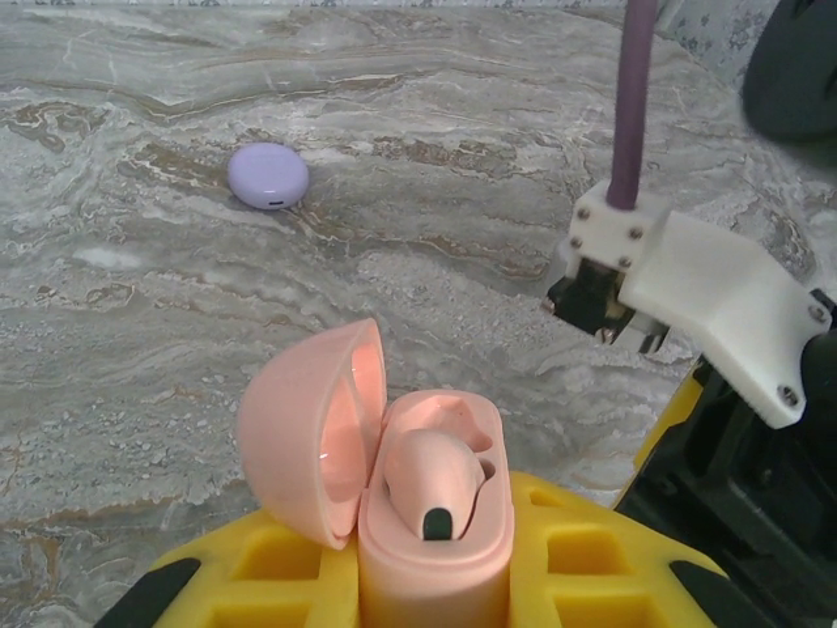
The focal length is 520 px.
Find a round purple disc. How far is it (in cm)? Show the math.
Position in the image: (268, 174)
Edge pixels: (228, 176), (307, 176)
Size in pixels = 307 - 228 = 79 px
Physical size ≈ 4.8 cm
Depth = focal length · physical size / size in pixels = 520 · 4.8 / 79 = 31.6 cm
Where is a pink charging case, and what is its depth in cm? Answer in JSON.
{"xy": [438, 569], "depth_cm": 5.8}
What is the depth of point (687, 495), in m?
0.139
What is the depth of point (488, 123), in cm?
43.8
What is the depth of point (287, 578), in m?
0.070
